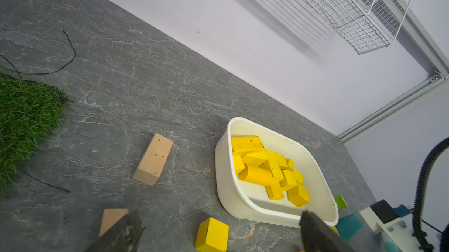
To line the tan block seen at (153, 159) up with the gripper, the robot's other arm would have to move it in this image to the right.
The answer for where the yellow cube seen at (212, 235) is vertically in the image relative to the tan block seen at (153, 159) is down.
